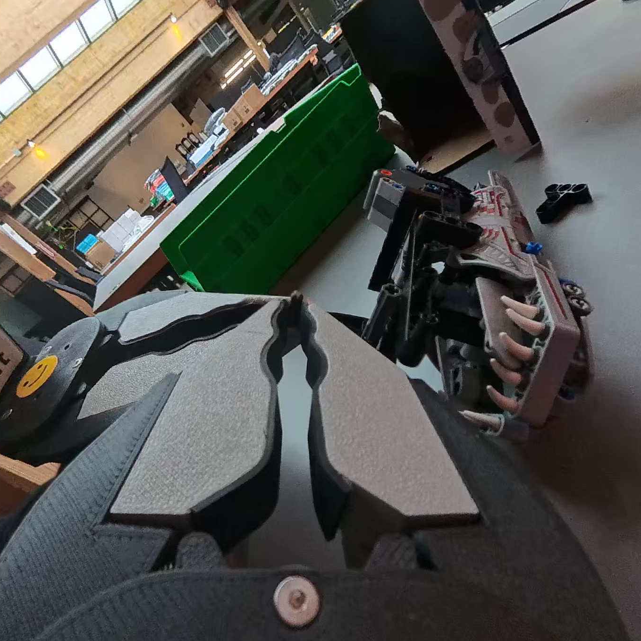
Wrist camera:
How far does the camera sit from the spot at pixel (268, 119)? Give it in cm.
335.8 centimetres
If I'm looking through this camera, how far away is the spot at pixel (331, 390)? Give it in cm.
9.1 centimetres
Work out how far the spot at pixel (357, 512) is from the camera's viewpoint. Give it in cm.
6.7 centimetres
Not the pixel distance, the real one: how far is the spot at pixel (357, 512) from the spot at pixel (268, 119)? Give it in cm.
376.2 centimetres
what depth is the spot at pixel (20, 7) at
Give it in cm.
401.4 centimetres
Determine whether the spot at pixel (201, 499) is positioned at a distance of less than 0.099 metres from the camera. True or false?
True
